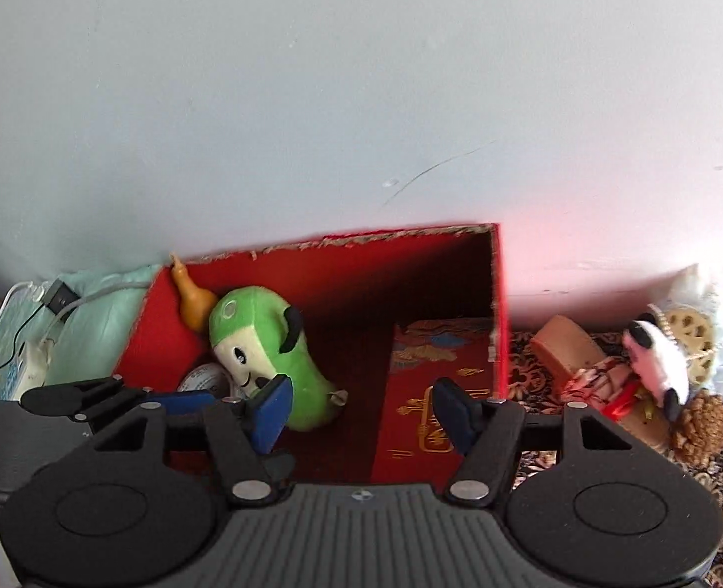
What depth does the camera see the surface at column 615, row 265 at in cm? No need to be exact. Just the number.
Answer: 21
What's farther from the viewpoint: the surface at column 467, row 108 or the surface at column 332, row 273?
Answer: surface at column 332, row 273
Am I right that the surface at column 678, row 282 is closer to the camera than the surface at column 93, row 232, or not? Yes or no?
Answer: Yes.
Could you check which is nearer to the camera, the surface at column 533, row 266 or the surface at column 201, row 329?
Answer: surface at column 533, row 266
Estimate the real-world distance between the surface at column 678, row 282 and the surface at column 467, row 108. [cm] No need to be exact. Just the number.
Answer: 20
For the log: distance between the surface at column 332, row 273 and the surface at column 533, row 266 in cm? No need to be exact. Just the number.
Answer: 15
